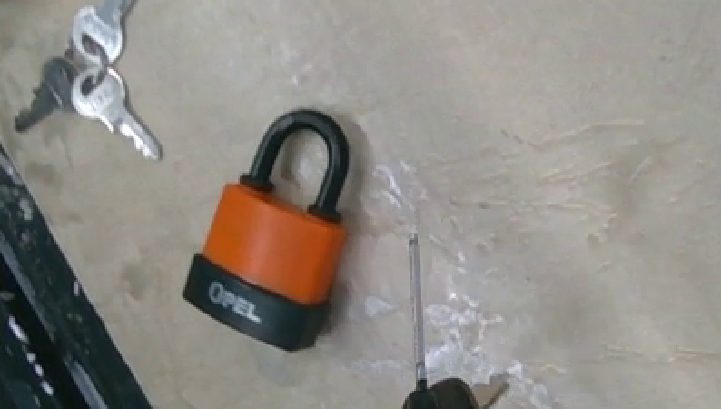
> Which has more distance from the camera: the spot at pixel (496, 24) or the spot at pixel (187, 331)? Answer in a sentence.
Checking the spot at pixel (187, 331) against the spot at pixel (496, 24), the farther from the camera turns out to be the spot at pixel (187, 331).
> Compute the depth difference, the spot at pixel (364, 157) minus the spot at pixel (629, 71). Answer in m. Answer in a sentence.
Taking the spot at pixel (629, 71) as the reference, the spot at pixel (364, 157) is farther away by 0.037 metres.
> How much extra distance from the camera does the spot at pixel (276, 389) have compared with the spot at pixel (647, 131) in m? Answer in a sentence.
The distance from the camera to the spot at pixel (276, 389) minus the distance to the spot at pixel (647, 131) comes out to 0.058 metres.
